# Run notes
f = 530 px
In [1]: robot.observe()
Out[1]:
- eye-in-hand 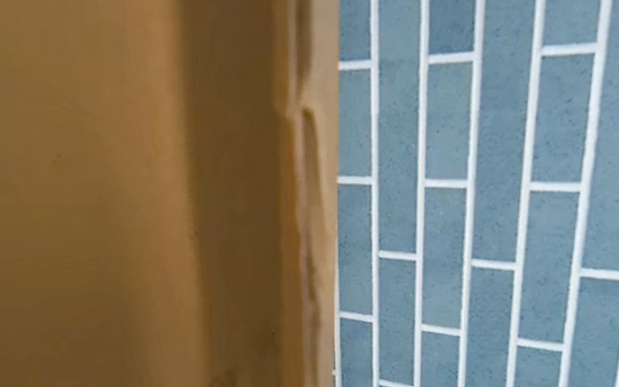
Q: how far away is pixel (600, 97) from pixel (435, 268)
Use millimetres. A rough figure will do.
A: Pixel (435, 268) and pixel (600, 97) sit about 174 mm from each other.
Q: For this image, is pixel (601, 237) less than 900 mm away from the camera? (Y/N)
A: Y
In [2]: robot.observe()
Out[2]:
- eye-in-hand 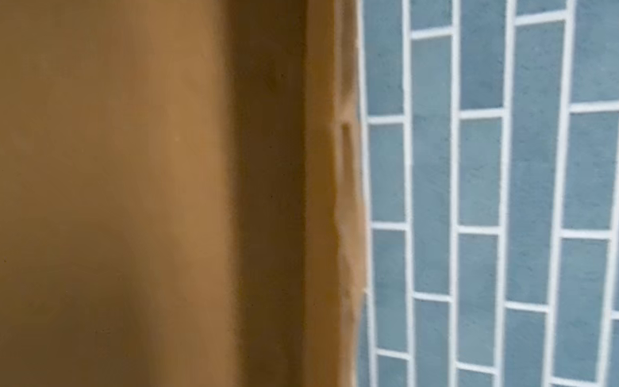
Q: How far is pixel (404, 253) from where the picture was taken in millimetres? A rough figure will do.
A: From where the picture was taken, pixel (404, 253) is about 514 mm away.
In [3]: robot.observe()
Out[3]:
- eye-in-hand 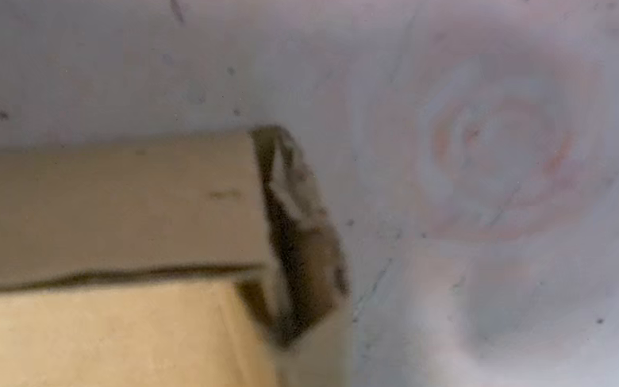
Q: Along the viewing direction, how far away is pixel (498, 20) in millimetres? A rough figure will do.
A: From the lens, pixel (498, 20) is about 94 mm away.
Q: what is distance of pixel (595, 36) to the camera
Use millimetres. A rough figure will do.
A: The distance from the camera to pixel (595, 36) is 97 mm.
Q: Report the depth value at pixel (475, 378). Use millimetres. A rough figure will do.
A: Pixel (475, 378) is at a depth of 124 mm.
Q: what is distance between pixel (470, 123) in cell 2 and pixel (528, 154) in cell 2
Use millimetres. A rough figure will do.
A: The actual distance between pixel (470, 123) in cell 2 and pixel (528, 154) in cell 2 is close to 52 mm.
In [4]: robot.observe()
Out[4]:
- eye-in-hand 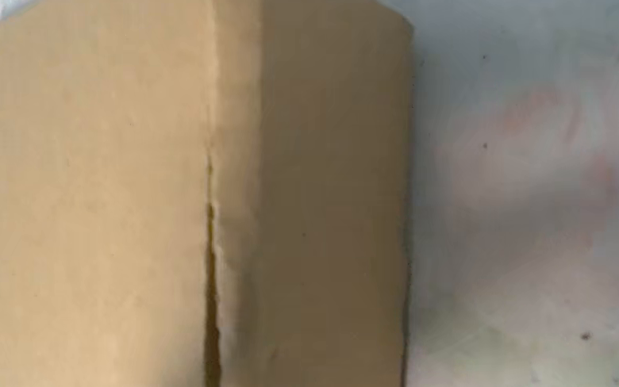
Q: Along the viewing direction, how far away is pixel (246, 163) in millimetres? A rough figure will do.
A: Looking through the camera, pixel (246, 163) is about 92 mm away.
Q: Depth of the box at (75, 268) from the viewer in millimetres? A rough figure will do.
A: The estimated depth of the box at (75, 268) from the camera is 137 mm.
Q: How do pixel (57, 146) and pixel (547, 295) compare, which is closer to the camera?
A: Weighing pixel (57, 146) against pixel (547, 295) for camera distance, the nearer is pixel (547, 295).
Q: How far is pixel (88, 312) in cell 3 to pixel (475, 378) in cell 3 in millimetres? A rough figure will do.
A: The vector from pixel (88, 312) in cell 3 to pixel (475, 378) in cell 3 has a length of 88 mm.
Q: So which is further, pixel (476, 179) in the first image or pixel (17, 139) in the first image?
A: Ranking pixel (476, 179) in the first image and pixel (17, 139) in the first image by depth, the farther comes out as pixel (476, 179) in the first image.
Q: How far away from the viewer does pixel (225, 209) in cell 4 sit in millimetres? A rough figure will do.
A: Pixel (225, 209) in cell 4 is at a depth of 93 mm.
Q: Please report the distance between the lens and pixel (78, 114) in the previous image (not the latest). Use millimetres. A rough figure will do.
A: The depth of pixel (78, 114) in the previous image (not the latest) is 88 mm.
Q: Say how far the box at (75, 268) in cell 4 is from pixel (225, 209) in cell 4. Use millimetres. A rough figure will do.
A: Straight-line distance, the box at (75, 268) in cell 4 to pixel (225, 209) in cell 4: 66 mm.
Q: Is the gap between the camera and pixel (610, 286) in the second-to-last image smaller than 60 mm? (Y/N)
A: N
